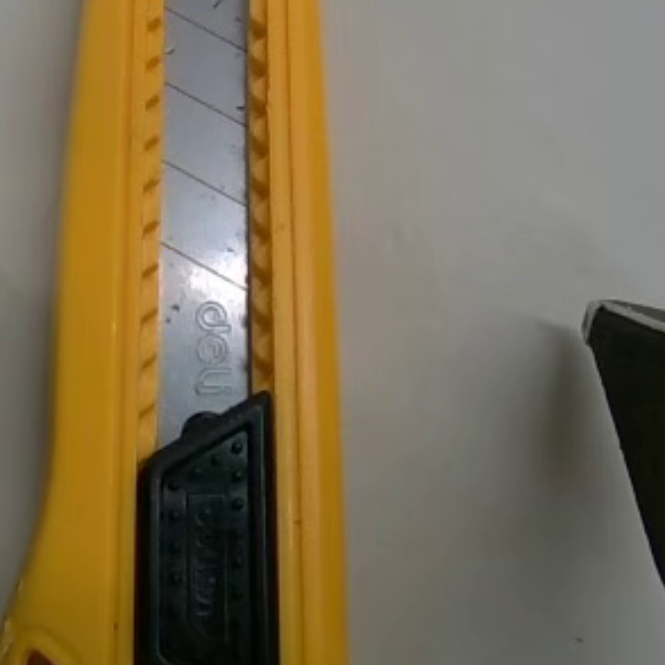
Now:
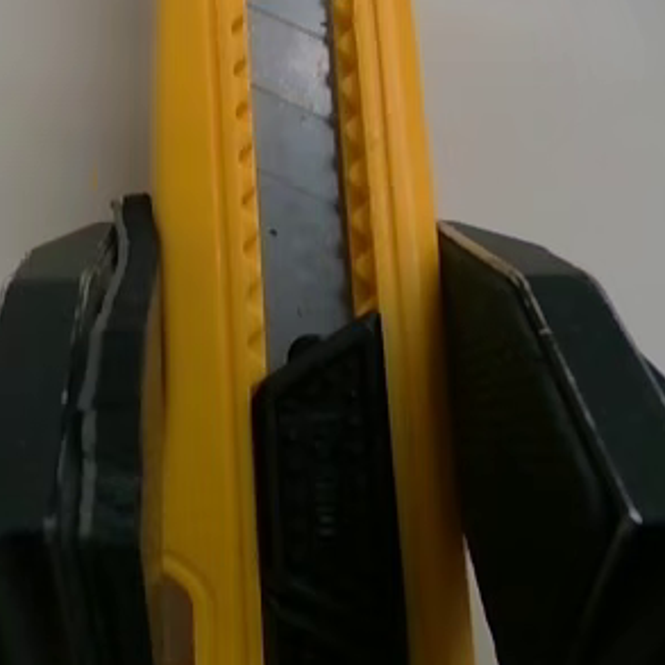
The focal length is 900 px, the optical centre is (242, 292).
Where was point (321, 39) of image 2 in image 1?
moved
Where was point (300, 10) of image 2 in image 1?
moved
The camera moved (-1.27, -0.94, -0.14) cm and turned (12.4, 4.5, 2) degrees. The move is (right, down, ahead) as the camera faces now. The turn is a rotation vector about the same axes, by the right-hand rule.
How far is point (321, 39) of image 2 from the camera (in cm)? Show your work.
Match in image 1: it moved, so can't triangulate
Depth: about 9.9 cm
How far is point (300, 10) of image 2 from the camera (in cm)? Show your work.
Match in image 1: it moved, so can't triangulate
Depth: about 10.0 cm
